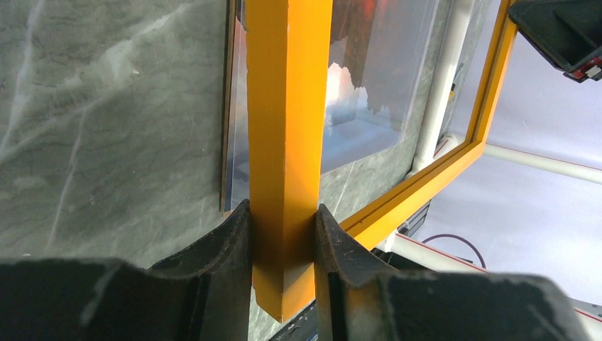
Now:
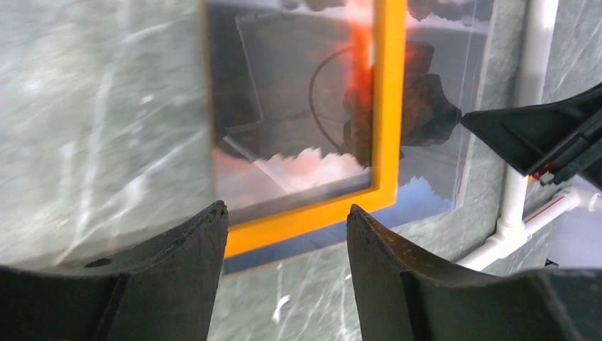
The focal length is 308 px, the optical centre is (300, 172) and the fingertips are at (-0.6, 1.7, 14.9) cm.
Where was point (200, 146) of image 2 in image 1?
[214, 15]
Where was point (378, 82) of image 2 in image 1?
out of view
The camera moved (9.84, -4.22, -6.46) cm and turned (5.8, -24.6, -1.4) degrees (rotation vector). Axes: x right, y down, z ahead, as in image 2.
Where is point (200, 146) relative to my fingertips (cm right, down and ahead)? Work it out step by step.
In image 1: (214, 15)
Lens distortion: small
Without the rotation = (214, 15) rotated by (-5.8, 24.6, 1.4) degrees = (353, 55)
Disparity in x = 353 - 200 = 153 px
Pixels from centre = 353 - 300 = 53 px
Depth = (focal length * move right - pixels from centre * move ahead) / disparity = (308 * 9.84 - 53 * (-6.46)) / 153 = (3030.72 - (-342.38)) / 153 = 3373.1 / 153 = 22.0 cm
Right of the camera = (x - centre x) * depth / focal length = (200 - 300) * 22.0 / 308 = -7.1 cm
Down from the camera = (y - centre y) * depth / focal length = (146 - 172) * 22.0 / 308 = -1.9 cm
From the fingertips = (right, down, depth) - fingertips = (-7.1, -1.9, 22.0) - (-0.6, 1.7, 14.9) = (-6.5, -3.6, 7.1) cm
Would closing now pinch that exact spot? no
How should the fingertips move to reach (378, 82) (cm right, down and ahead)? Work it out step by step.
In image 1: out of view, so can't triangulate
Depth by eye ≈ 26.7 cm
Right of the camera = (x - centre x) * depth / focal length = (378 - 300) * 26.7 / 308 = 6.8 cm
Down from the camera = (y - centre y) * depth / focal length = (82 - 172) * 26.7 / 308 = -7.8 cm
From the fingertips = (right, down, depth) - fingertips = (6.8, -7.8, 26.7) - (-0.6, 1.7, 14.9) = (7.4, -9.5, 11.8) cm
Would closing now pinch that exact spot? no
